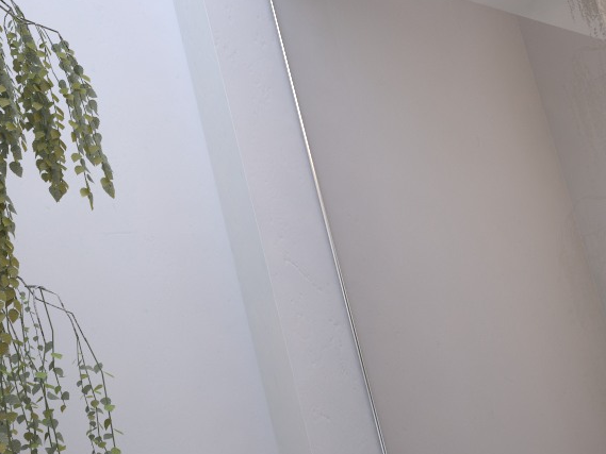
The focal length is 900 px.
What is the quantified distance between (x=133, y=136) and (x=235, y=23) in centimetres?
59

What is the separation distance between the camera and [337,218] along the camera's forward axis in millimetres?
3471

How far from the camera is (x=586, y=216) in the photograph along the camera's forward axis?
2.53 metres

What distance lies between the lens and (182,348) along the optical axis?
3230 millimetres

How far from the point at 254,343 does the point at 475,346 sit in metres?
0.86

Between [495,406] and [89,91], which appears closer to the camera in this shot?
[89,91]

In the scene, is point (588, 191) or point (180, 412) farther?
point (180, 412)

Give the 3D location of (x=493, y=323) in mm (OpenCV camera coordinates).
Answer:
(595, 305, 2822)

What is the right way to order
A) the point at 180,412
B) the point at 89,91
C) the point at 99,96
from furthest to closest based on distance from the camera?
the point at 99,96, the point at 180,412, the point at 89,91

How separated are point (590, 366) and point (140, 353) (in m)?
1.47

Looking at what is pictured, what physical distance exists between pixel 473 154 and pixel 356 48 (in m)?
0.72

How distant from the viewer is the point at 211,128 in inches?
141

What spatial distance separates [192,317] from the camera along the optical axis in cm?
330

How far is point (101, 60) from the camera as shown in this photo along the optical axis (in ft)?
11.5

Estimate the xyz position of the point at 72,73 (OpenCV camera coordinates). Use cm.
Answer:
(-45, -31, 210)

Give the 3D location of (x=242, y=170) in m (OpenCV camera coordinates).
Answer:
(-0.21, -0.20, 3.43)

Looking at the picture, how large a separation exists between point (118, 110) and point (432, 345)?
1378 millimetres

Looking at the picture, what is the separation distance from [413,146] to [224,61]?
838 mm

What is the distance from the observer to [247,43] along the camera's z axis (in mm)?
3667

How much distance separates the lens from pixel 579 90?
256 centimetres

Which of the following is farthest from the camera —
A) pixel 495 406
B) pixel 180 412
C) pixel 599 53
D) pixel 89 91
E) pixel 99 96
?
pixel 99 96

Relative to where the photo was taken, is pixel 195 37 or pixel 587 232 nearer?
pixel 587 232

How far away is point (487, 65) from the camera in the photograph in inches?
113
